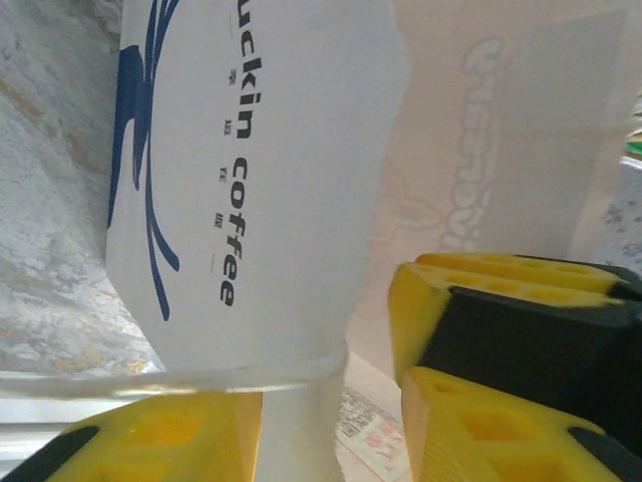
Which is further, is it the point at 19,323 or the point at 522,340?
the point at 19,323

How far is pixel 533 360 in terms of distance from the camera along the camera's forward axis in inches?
3.53

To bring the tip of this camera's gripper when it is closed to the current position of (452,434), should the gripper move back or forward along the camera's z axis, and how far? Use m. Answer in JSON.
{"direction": "back", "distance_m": 0.032}

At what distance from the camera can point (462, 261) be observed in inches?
5.39

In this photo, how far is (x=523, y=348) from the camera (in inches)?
3.57

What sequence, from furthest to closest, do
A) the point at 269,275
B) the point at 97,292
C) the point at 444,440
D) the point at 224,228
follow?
the point at 97,292 > the point at 224,228 > the point at 269,275 > the point at 444,440

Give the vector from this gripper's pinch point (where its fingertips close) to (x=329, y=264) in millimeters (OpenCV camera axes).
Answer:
(0, -29, 5)

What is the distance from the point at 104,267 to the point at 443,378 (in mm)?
314

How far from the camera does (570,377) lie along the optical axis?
8.6 centimetres

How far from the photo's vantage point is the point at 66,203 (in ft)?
0.961

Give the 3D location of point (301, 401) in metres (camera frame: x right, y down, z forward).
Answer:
(-0.006, 0.038, 0.094)

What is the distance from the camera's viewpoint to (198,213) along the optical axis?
0.504 feet

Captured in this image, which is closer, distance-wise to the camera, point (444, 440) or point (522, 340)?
point (444, 440)

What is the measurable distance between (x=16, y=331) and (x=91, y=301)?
0.172 ft

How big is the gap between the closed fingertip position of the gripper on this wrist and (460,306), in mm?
38

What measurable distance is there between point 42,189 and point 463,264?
0.970 ft

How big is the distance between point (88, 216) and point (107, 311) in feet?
0.270

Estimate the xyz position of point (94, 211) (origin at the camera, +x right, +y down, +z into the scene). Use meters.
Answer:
(-0.181, -0.024, 0.305)

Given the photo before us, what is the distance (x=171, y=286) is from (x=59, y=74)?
7.98 inches

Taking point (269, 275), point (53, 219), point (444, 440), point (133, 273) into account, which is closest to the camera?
point (444, 440)

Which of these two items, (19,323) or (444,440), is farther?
(19,323)

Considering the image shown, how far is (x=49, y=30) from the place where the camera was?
0.867 ft

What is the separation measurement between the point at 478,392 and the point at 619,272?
84 millimetres

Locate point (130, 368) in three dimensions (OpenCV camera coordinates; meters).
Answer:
(-0.175, 0.113, 0.351)

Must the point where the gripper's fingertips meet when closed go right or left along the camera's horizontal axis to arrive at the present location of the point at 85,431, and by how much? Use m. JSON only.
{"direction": "left", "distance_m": 0.040}

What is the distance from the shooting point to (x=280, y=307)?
0.366 feet

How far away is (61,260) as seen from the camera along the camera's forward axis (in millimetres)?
300
